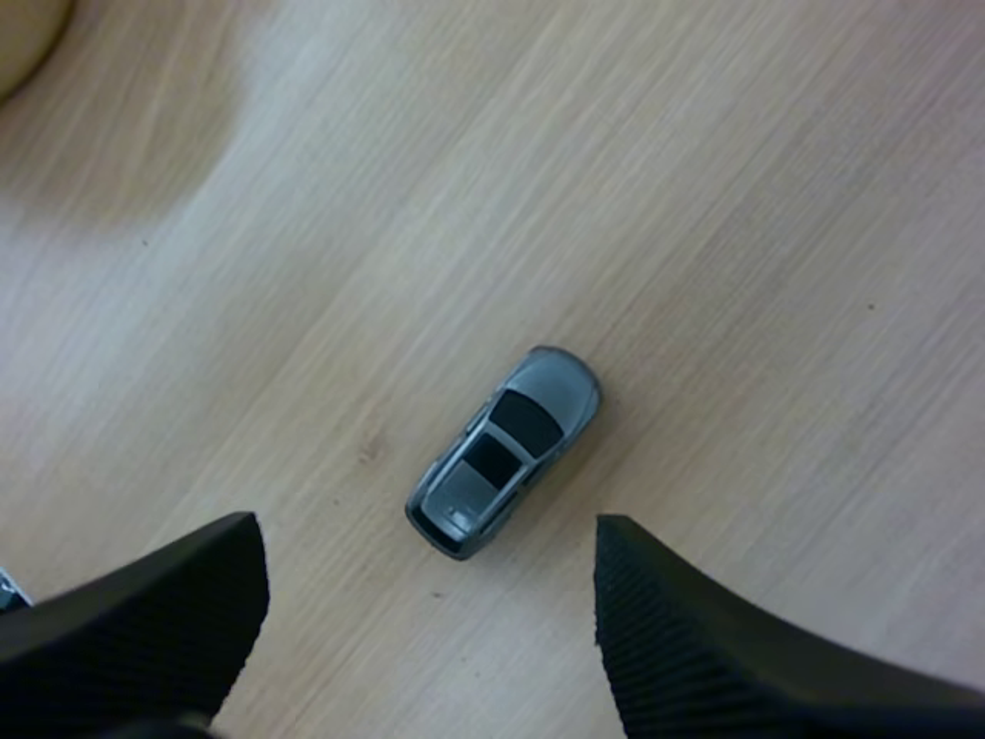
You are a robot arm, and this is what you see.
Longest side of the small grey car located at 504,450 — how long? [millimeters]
65 millimetres
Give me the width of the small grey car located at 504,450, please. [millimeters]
23 millimetres
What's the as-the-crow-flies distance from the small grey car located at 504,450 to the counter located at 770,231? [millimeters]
101 millimetres
